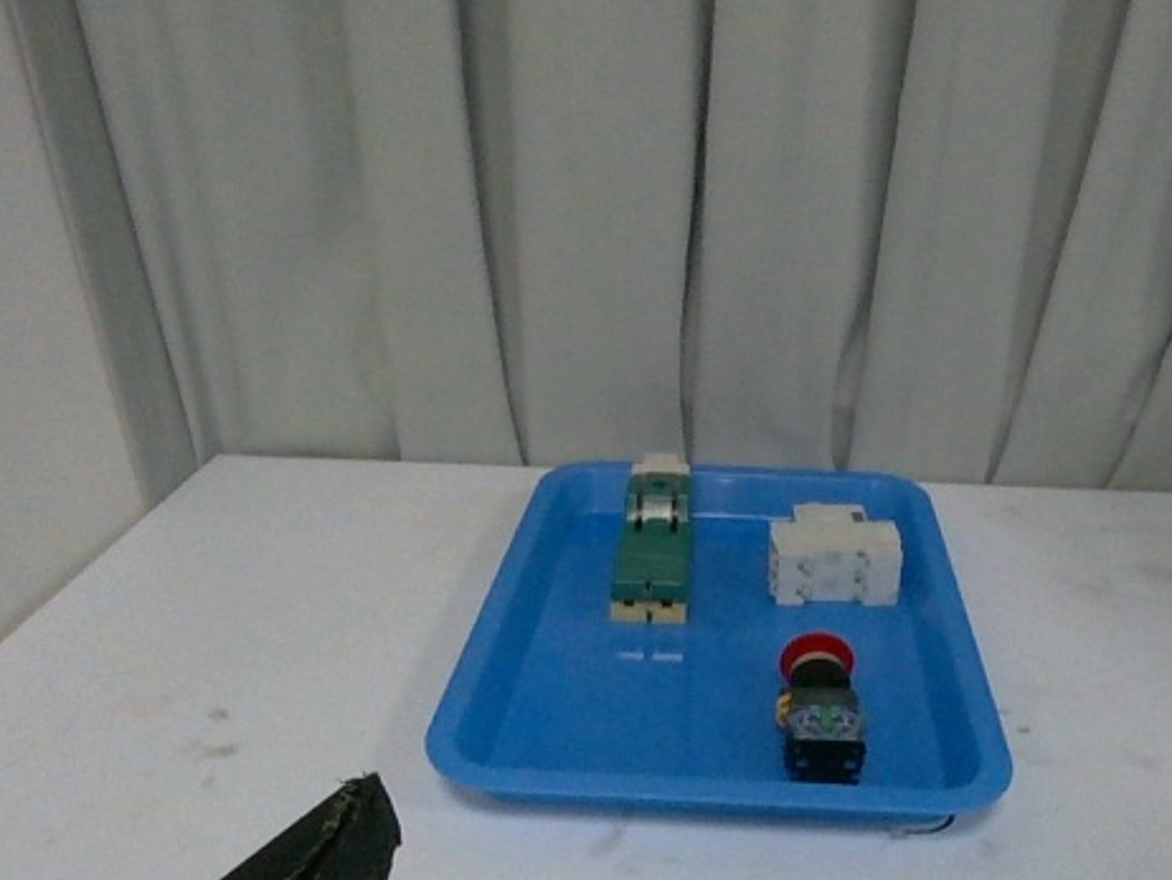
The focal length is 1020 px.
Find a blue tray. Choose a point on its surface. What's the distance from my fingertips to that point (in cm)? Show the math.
Where the fingertips would meet: pixel (783, 791), depth ~ 10.2 cm
Blue tray: pixel (574, 703), depth ~ 52.7 cm
Forward = object depth - fingertip depth = 52.7 - 10.2 = 42.5 cm
Right of the fingertips ~ -7.1 cm
Down from the fingertips ~ 4.4 cm
Straight-line distance = sqrt(forward**2 + right**2 + down**2) = sqrt(42.5**2 + (-7.1)**2 + 4.4**2) = 43.3 cm
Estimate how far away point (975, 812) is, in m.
0.469
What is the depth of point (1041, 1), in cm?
56.3
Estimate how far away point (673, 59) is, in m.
0.594
